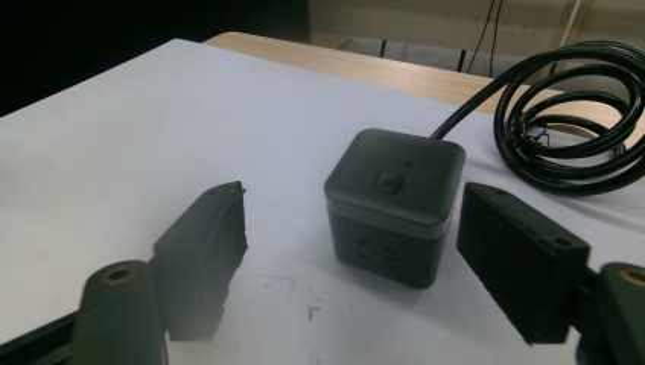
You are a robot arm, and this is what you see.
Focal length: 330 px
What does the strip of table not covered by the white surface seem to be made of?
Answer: It seems to be made of light-coloured wood.
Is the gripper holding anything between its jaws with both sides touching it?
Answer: No, it isn't
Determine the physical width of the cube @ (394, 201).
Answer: 2.3 in
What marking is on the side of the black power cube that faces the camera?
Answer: Socket slots
